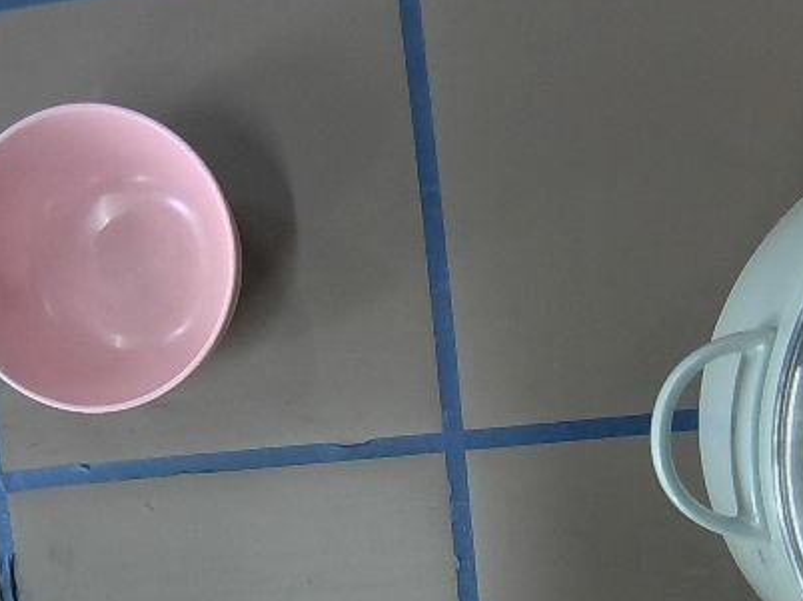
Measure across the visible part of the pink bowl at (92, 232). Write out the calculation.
Physical span ≈ 13.3 cm
Edge pixels: (92, 104), (92, 410)
Span in the image = 410 − 104 = 306 px
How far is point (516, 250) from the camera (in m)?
0.435
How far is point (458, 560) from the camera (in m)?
0.452
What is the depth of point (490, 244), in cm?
43.6
